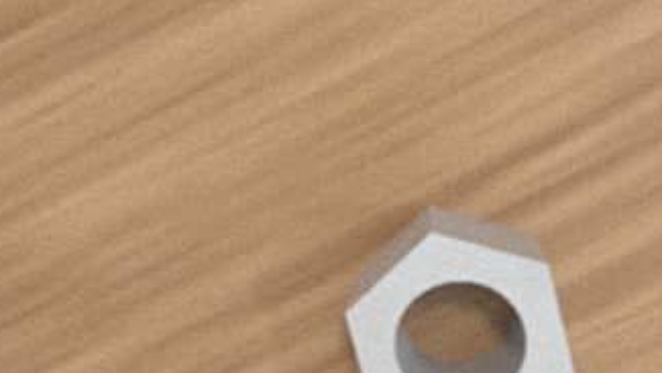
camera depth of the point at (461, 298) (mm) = 190
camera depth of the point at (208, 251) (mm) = 192
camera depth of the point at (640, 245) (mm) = 184
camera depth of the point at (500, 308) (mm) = 190
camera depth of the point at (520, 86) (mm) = 179
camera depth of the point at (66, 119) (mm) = 189
